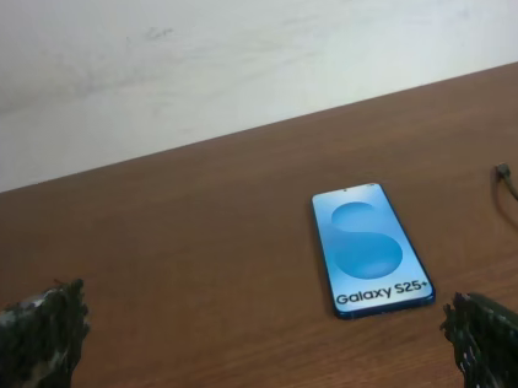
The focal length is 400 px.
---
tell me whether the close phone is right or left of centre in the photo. Right.
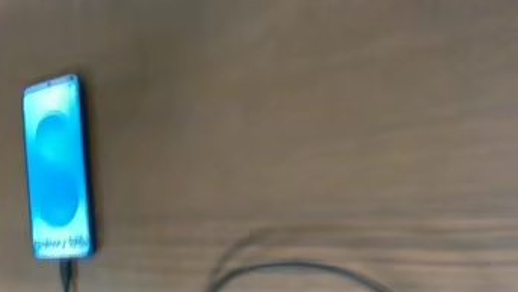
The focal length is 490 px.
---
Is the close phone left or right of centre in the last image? Left.
